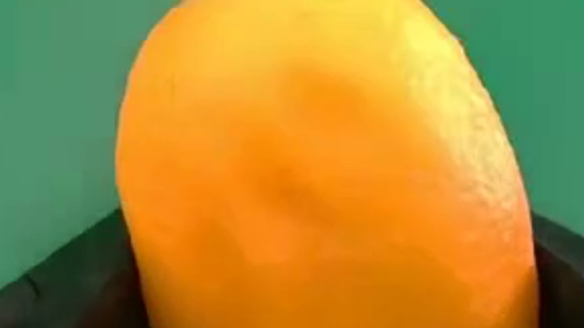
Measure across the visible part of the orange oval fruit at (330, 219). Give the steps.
Physical size: about 5.0 cm
Endpoints: (131, 240), (525, 200)
Apparent size = sqrt((525 - 131)^2 + (240 - 200)^2) = 396 px
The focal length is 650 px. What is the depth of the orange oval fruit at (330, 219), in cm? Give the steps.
Depth = focal length * physical size / apparent size = 650 * 5.0 / 396 = 8.2 cm
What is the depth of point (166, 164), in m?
0.081
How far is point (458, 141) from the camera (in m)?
0.077
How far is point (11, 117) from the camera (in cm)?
16.1
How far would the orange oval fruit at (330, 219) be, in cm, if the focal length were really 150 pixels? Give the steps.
Depth = focal length * physical size / apparent size = 150 * 5.0 / 396 = 1.9 cm
